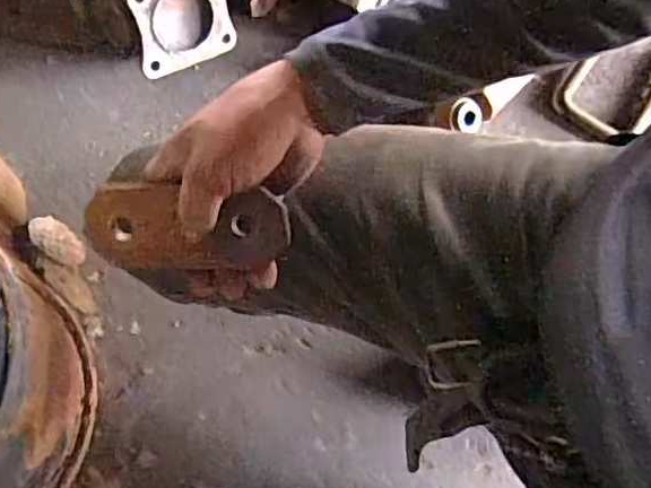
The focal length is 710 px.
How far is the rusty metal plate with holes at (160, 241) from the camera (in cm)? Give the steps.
Endpoints: (84, 222), (291, 230)
True size ~ 13.8 cm
Size in the image = sqrt((291 - 84)**2 + (230 - 222)**2) = 207 px
Distance from the camera = focal length * true size / size in the image = 710 * 13.8 / 207 = 47.3 cm
